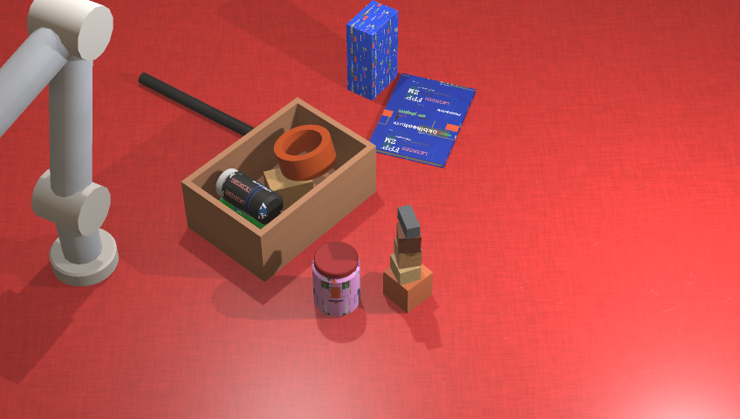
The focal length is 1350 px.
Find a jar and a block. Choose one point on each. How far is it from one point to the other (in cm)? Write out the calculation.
Jar: at (336, 278), depth ~ 227.9 cm
Block: at (407, 291), depth ~ 231.4 cm
Gap in the image plane ~ 12.4 cm
Depth gap = 231.4 - 227.9 = 3.5 cm
Total distance = sqrt(gap in the image plane**2 + depth gap**2) = sqrt(12.4**2 + 3.5**2) = 12.9 cm
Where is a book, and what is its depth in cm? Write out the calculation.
Position in the image: (422, 120)
Edge pixels: (387, 104), (457, 134)
Apparent size = sqrt((457 - 387)**2 + (134 - 104)**2) = 76 px
Real size ~ 15.9 cm
Distance = focal length * real size / apparent size = 1350 * 15.9 / 76 = 282.4 cm
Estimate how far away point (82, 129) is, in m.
2.215
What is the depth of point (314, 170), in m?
2.459
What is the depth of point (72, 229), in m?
2.296
